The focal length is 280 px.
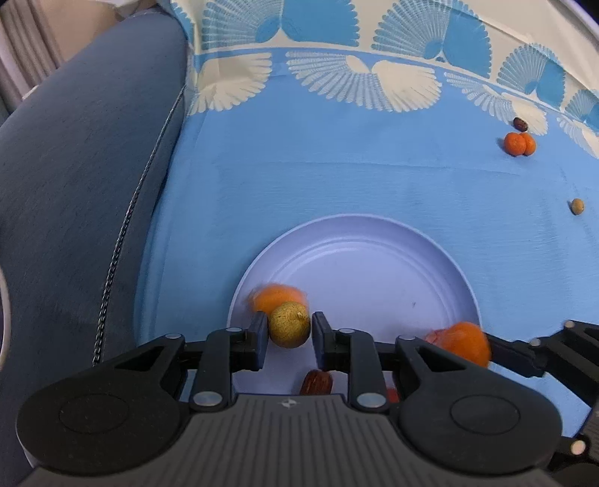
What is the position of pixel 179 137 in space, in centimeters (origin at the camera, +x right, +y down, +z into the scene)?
(-14.9, -14.9, 32.6)

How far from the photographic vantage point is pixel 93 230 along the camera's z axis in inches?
6.99

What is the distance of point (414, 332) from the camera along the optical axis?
20.4cm

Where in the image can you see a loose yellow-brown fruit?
(577, 206)

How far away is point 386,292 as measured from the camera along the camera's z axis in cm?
22.0

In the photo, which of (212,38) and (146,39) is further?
(212,38)

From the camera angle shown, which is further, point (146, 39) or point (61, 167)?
point (146, 39)

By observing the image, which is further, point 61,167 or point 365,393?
point 61,167

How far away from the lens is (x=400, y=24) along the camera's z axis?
13.61 inches

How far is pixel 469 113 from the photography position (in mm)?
356

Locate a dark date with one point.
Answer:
[520, 124]

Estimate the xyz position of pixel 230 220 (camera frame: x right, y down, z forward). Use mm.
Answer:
(-59, -29, 264)

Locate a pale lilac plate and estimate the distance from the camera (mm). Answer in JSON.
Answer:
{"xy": [374, 270], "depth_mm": 229}

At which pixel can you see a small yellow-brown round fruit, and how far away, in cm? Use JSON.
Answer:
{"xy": [290, 325], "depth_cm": 16.1}

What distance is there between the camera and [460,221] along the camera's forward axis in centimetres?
26.0

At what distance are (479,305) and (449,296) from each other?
4.3cm

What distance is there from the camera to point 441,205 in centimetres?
27.1

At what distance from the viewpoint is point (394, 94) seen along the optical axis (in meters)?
0.37

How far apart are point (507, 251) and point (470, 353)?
0.18 m

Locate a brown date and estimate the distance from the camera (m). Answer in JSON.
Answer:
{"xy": [316, 382], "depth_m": 0.177}

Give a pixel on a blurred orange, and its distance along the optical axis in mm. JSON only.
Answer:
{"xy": [277, 296], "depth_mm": 186}

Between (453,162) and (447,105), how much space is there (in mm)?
150

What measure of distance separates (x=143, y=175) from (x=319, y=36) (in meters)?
0.37
